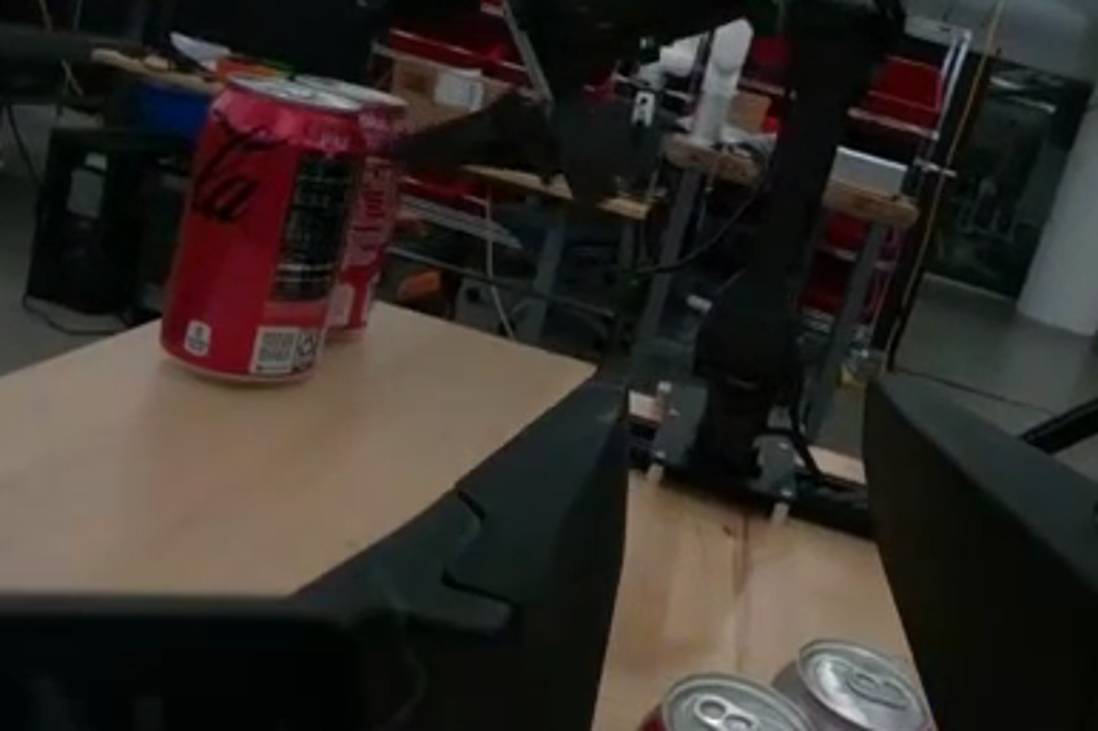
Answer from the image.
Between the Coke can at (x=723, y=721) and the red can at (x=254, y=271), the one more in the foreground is the Coke can.
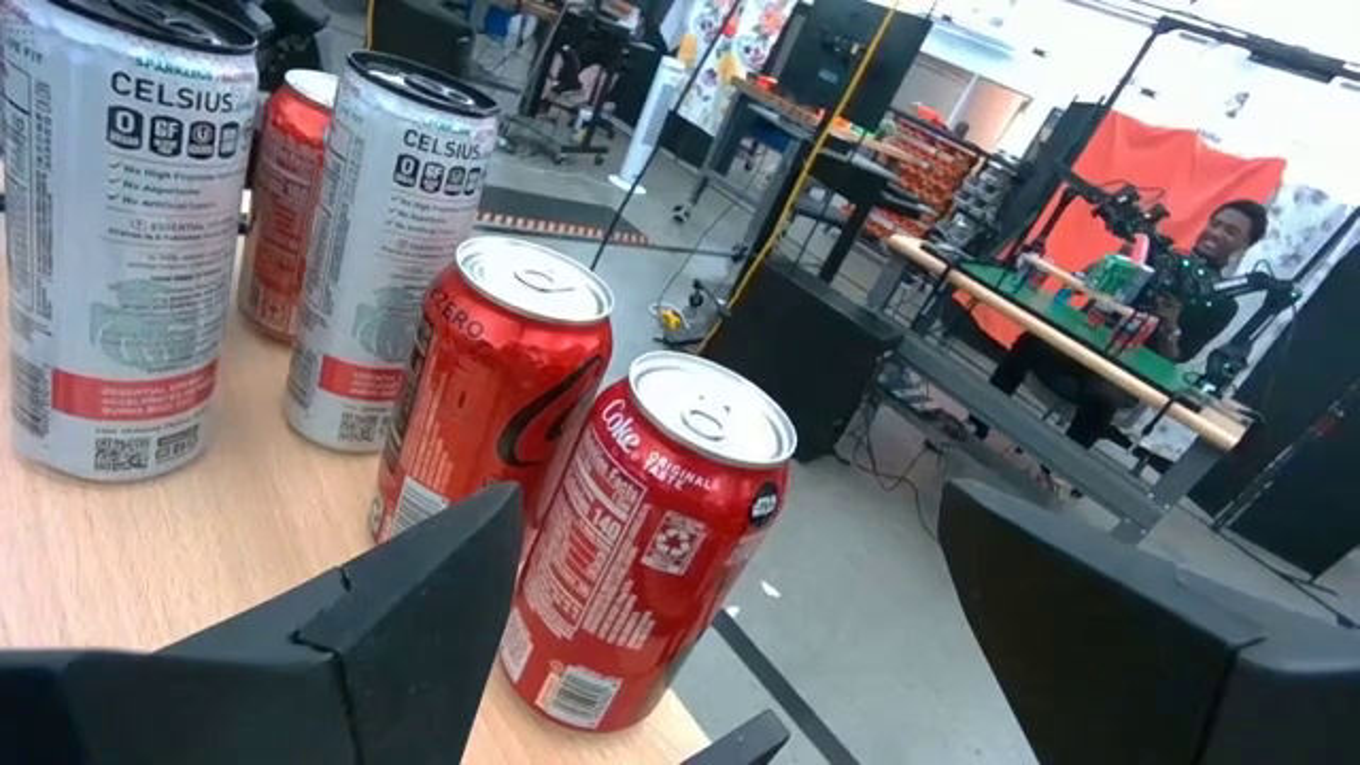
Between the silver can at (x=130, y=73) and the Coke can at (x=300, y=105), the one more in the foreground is the silver can.
